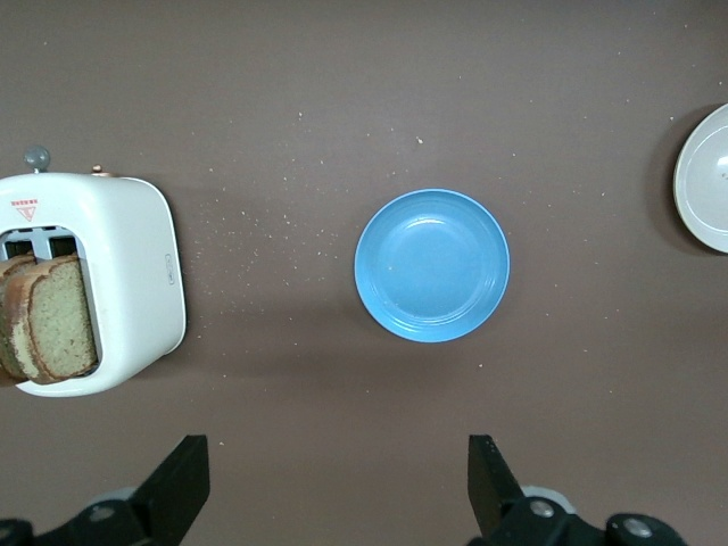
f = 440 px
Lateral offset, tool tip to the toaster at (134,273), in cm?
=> left 23 cm
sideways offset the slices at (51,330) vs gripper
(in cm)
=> left 27 cm
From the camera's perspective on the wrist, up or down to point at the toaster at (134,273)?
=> up
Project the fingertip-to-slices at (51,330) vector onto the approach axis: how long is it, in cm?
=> 22 cm
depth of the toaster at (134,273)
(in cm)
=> 46 cm
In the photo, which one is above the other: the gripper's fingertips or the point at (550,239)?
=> the point at (550,239)
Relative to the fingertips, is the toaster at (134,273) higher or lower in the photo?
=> higher
